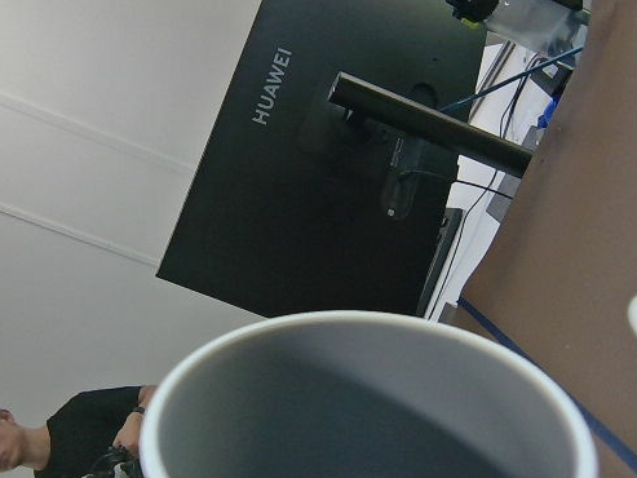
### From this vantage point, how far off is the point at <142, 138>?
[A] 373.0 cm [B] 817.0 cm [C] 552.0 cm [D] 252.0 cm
D

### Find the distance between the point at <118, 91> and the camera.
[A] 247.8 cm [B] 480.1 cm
A

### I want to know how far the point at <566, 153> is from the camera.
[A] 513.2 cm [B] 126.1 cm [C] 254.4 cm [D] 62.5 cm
D

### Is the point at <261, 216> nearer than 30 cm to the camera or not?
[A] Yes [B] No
B

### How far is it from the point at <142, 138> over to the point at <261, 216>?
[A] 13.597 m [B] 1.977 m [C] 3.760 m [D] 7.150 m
B

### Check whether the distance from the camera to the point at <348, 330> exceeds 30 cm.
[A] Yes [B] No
B

